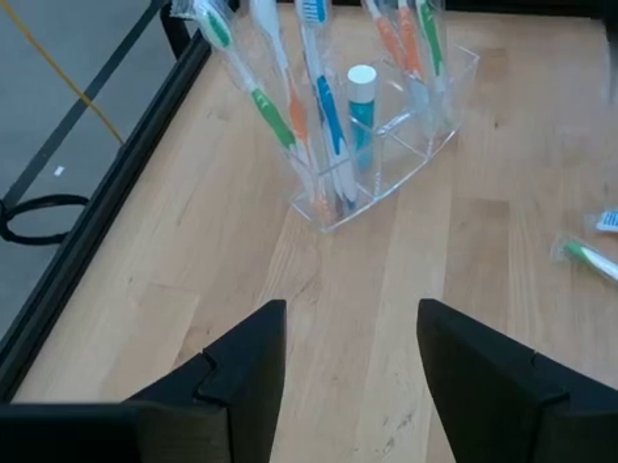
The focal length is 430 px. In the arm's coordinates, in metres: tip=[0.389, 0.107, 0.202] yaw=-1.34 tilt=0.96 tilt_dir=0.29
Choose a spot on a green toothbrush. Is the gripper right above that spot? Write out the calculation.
Green toothbrush: pixel (576, 249)
Spot straight below the gripper: (357, 446)
Gap right in the image ≈ 0.178 m
Gap up in the image ≈ 0.134 m
Image right, in the arm's axes = (cos(yaw), sin(yaw)) = (cos(-1.34), sin(-1.34)) = (0.229, -0.973)
Image up, in the arm's axes = (-sin(yaw), cos(yaw)) = (0.973, 0.229)
Move = gap right × image right + gap up × image up = 0.178 × (0.229, -0.973) + 0.134 × (0.973, 0.229) = (0.171, -0.143) m
New position = tip + move = (0.389, 0.107) + (0.171, -0.143) = (0.560, -0.036) m
Length of the move = √(0.171² + (-0.143)²) = 0.223 m
Lined up (within 0.02 m)? 0.223 ≥ 0.02, so no
